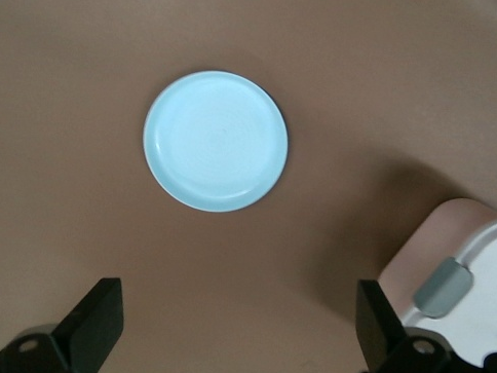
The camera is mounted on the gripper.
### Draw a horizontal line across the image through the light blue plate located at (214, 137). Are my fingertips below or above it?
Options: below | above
below

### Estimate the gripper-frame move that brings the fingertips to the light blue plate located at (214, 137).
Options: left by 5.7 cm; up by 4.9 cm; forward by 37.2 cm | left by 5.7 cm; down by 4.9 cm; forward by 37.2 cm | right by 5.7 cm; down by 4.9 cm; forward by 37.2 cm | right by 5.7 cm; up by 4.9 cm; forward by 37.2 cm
left by 5.7 cm; up by 4.9 cm; forward by 37.2 cm

